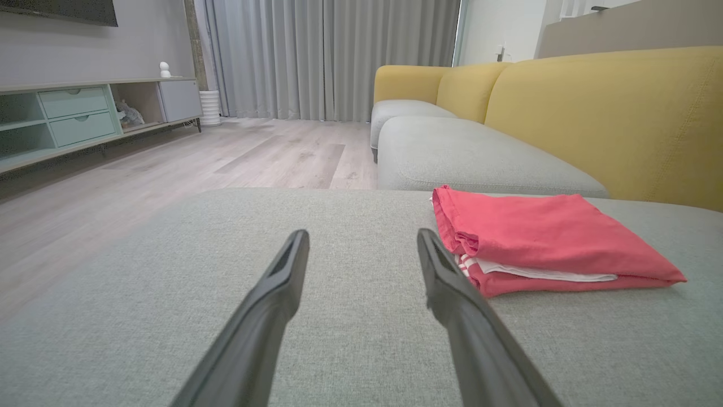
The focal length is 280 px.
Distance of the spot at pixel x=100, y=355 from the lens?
about 19.2 centimeters

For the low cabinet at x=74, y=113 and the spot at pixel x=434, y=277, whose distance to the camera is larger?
the low cabinet at x=74, y=113

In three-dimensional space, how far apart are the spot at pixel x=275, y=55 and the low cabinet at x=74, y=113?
about 237.9 centimeters

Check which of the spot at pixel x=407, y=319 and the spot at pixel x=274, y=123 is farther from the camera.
the spot at pixel x=274, y=123

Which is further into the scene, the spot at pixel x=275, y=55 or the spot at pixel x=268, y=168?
the spot at pixel x=275, y=55

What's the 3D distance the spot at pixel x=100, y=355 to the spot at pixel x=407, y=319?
about 23.2 centimeters

